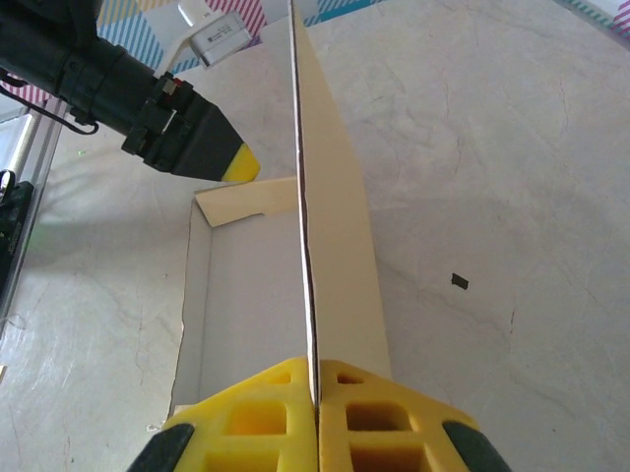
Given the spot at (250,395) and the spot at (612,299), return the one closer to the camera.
spot at (250,395)
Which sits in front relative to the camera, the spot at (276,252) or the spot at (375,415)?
spot at (375,415)
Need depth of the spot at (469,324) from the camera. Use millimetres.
284
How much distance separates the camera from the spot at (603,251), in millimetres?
292
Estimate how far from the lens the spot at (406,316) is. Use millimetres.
299
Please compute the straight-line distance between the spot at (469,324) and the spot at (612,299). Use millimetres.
100
